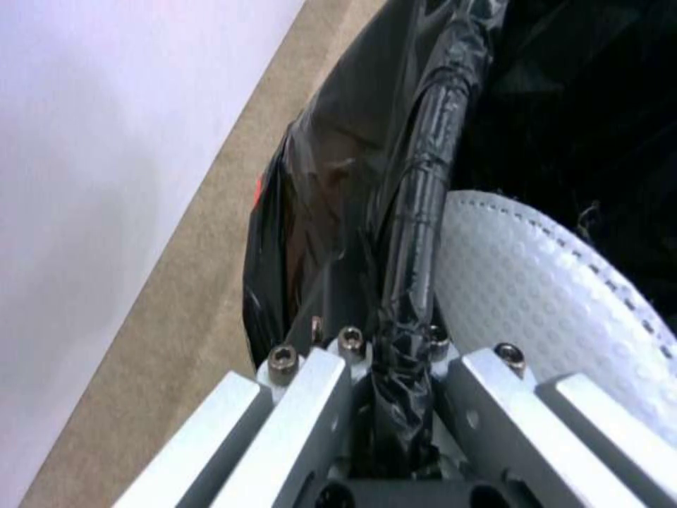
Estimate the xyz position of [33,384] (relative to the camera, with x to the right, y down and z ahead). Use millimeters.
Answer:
(-319, 105, 360)

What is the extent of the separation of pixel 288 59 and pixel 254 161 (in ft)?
0.897

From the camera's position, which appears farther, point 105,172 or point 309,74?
point 309,74

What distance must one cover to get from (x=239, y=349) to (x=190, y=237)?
0.180 m

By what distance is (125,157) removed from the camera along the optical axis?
40.9 cm

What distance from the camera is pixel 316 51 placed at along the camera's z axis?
0.876 meters

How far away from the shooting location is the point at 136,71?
0.395m

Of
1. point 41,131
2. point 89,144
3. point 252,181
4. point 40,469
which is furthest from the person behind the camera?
point 252,181

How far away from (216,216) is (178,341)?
18.1 cm

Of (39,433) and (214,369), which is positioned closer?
(39,433)

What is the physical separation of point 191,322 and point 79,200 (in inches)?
8.43

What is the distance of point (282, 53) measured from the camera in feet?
2.777

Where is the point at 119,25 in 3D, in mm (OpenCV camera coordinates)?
(-228, -177, 359)

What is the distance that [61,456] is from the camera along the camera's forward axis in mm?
425

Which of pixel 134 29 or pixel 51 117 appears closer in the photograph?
pixel 51 117

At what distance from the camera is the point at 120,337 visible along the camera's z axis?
0.501 m

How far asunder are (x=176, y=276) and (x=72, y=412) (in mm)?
189

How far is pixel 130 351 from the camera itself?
0.495 meters

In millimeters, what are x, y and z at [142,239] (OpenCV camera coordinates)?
(-274, -12, 485)

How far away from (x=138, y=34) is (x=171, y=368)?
0.327 meters

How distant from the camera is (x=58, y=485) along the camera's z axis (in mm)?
413

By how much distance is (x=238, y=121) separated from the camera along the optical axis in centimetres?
71.8

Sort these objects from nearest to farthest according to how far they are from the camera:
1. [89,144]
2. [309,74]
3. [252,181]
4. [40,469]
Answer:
[89,144] → [40,469] → [252,181] → [309,74]
